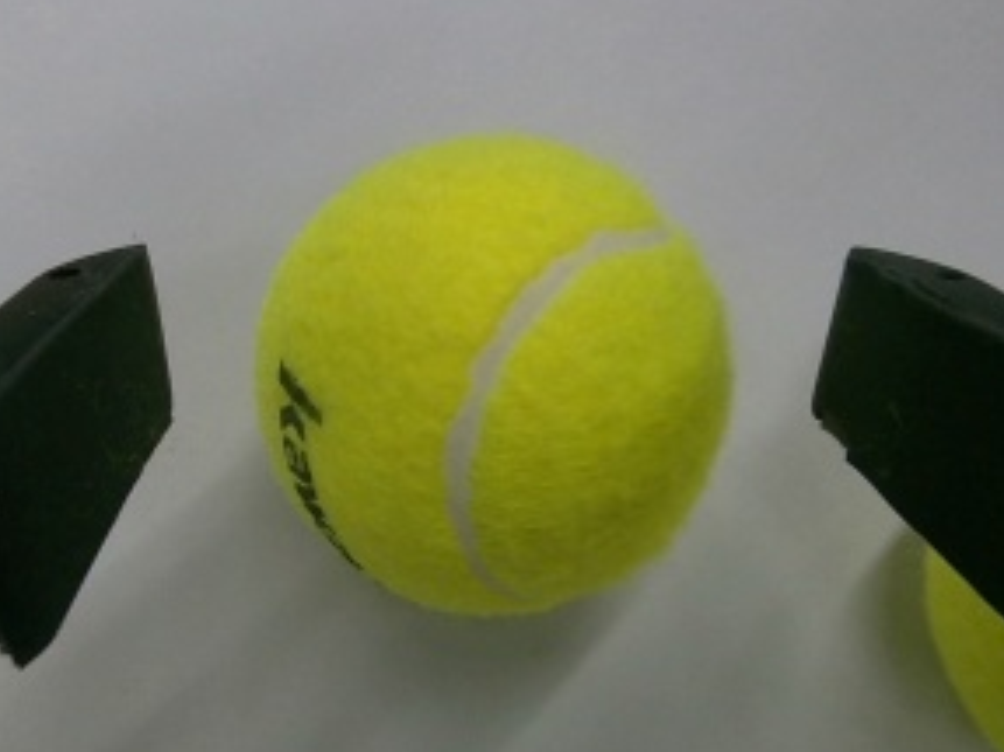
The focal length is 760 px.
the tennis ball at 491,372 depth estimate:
78 mm
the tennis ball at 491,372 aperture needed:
57 mm
